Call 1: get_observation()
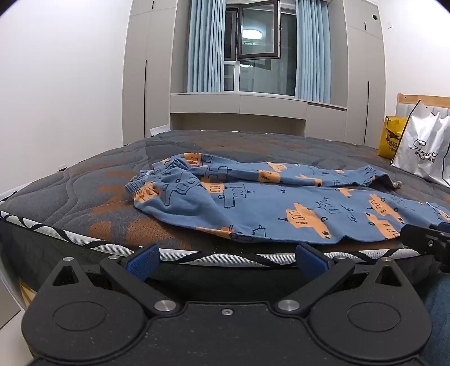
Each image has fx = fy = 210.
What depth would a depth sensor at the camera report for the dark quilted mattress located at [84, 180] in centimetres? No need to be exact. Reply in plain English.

In this image, the depth of the dark quilted mattress located at [84, 180] is roughly 39 cm.

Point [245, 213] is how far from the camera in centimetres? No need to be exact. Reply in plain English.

The z-distance from the camera to point [245, 213] is 29 cm.

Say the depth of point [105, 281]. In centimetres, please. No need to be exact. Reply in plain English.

The estimated depth of point [105, 281] from the camera is 8 cm.

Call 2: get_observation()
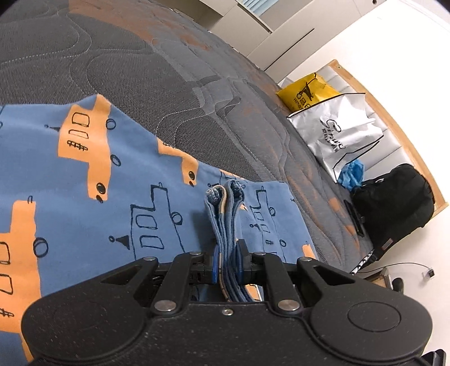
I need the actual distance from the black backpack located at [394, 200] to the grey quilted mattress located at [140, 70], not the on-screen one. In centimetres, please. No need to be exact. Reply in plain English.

A string stretched from the black backpack located at [394, 200] to the grey quilted mattress located at [140, 70] would measure 102 cm.

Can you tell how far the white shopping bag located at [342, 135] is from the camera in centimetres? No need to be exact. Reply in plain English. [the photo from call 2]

The distance from the camera to the white shopping bag located at [342, 135] is 73 cm.

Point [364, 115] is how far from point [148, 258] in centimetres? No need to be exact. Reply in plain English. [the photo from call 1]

The estimated distance from point [364, 115] to point [148, 258] is 254 cm.

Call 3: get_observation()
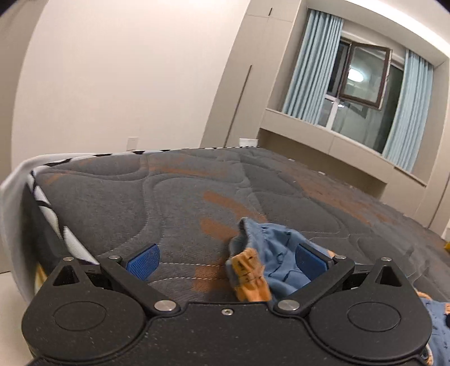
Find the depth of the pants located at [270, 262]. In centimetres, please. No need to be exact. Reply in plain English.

The pants located at [270, 262] sit 19 cm from the camera.

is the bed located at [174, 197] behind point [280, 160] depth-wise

no

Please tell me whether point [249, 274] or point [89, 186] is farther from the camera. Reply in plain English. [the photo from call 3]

Of the two, point [249, 274] and point [89, 186], the farther is point [89, 186].

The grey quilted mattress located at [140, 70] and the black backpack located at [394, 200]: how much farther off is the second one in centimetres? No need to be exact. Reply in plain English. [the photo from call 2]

With the grey quilted mattress located at [140, 70] set to zero depth, the black backpack located at [394, 200] sits at 48 cm.

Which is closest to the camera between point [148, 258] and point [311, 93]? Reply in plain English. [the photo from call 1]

Between point [148, 258] and point [311, 93], the one that comes first in depth is point [148, 258].

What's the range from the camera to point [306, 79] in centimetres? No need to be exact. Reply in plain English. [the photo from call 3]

The camera depth at point [306, 79] is 206 cm.

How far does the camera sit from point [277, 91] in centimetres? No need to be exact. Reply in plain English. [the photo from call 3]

Seen from the camera, point [277, 91] lies at a depth of 202 cm.

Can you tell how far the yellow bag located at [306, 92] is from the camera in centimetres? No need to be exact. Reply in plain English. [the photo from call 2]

The yellow bag located at [306, 92] lies at roughly 89 cm from the camera.

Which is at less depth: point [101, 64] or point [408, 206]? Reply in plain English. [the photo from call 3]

Depth-wise, of point [101, 64] and point [408, 206], the nearer is point [101, 64].

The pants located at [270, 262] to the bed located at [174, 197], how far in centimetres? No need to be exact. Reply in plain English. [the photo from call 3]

Measured point to point, the pants located at [270, 262] and the bed located at [174, 197] are 17 cm apart.

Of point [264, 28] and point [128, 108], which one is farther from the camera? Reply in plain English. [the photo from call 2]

Ranking point [128, 108] and point [264, 28] by depth, the farther comes out as point [264, 28].

